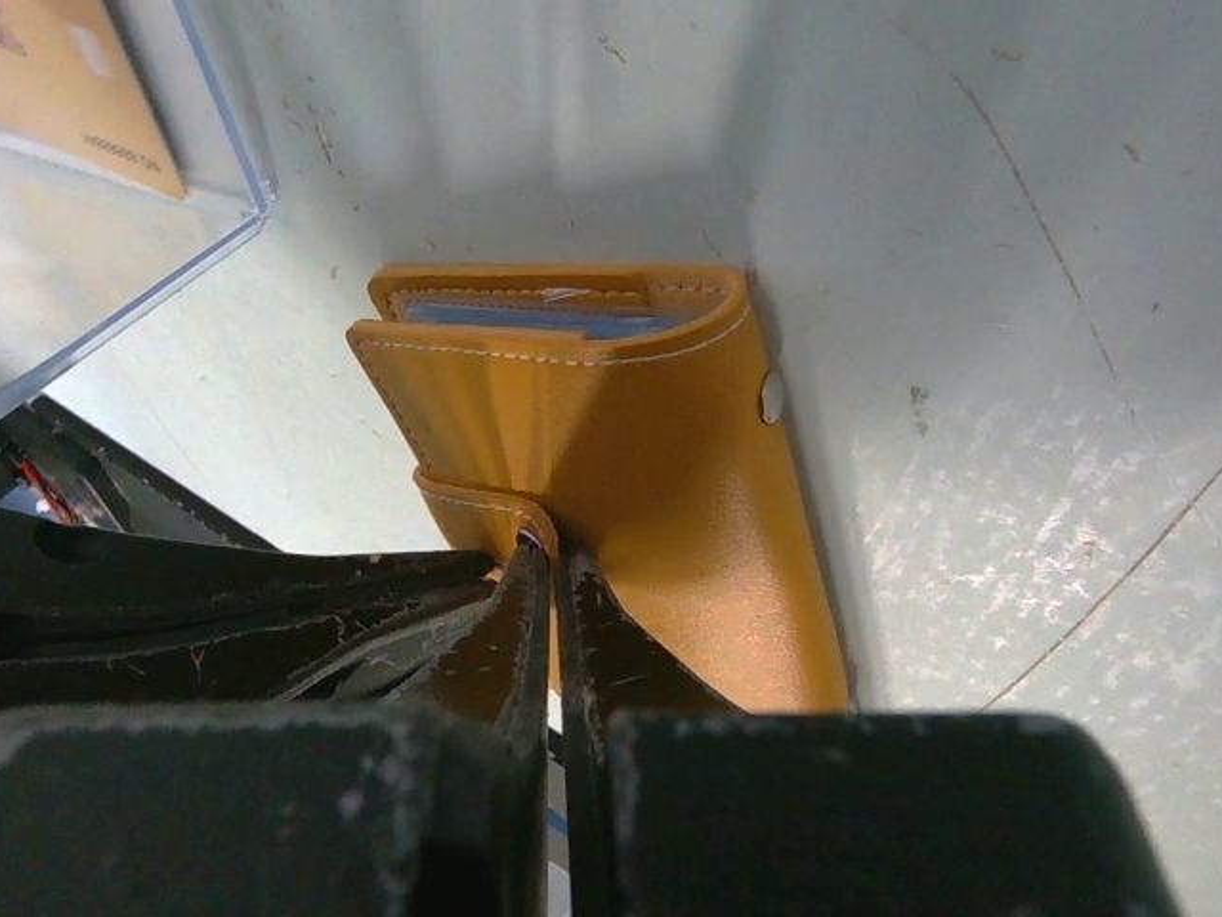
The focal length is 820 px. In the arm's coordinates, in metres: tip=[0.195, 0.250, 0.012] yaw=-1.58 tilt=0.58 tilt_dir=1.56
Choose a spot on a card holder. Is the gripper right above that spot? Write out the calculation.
Card holder: at (592, 438)
Spot straight below the gripper: (599, 505)
Error right in the image ≈ 0.008 m
Error up in the image ≈ 0.039 m
Image right, in the arm's axes = (cos(yaw), sin(yaw)) = (cos(-1.58), sin(-1.58)) = (-0.009, -1.000)
Image up, in the arm's axes = (-sin(yaw), cos(yaw)) = (1.000, -0.009)
Move = error right * image right + error up * image up = 0.008 * (-0.009, -1.000) + 0.039 * (1.000, -0.009) = (0.039, -0.008) m
Target = tip + move = (0.195, 0.250) + (0.039, -0.008) = (0.234, 0.242) m
Length of the move = sqrt(0.039^2 + (-0.008)^2) = 0.040 m
Lined up (within 0.02 m)? 0.040 >= 0.02, so no
